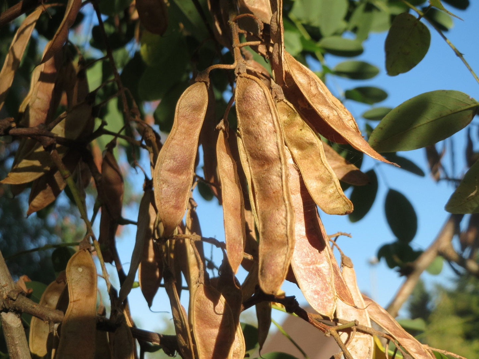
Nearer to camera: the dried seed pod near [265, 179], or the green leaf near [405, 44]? the dried seed pod
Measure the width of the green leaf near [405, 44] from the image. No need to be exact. 19 millimeters
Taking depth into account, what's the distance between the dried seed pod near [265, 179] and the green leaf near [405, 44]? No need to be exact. 116 millimeters
